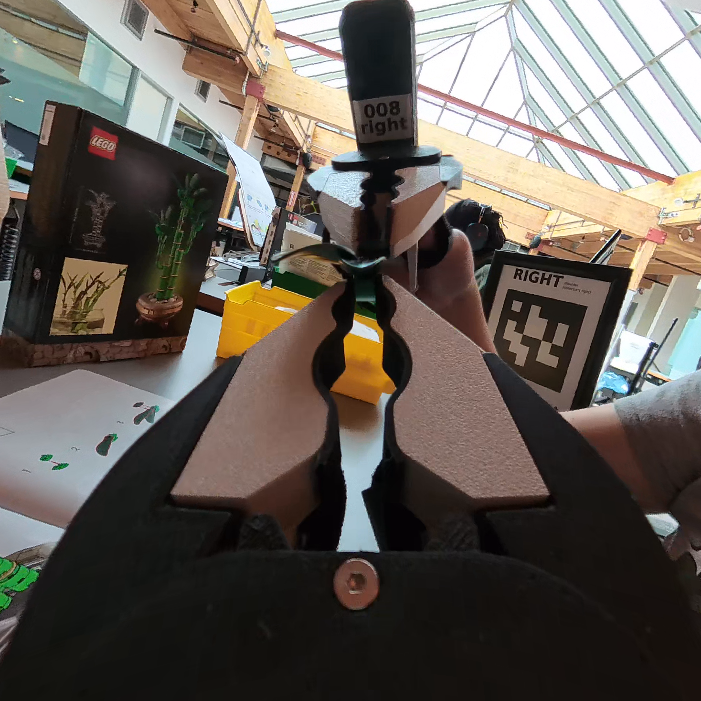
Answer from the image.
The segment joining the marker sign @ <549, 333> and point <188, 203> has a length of 23.7 inches.
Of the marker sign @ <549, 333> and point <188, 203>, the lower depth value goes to point <188, 203>.
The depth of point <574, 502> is 2.5 inches.
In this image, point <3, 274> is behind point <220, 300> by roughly 42.0 inches.
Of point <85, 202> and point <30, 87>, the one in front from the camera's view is point <85, 202>.
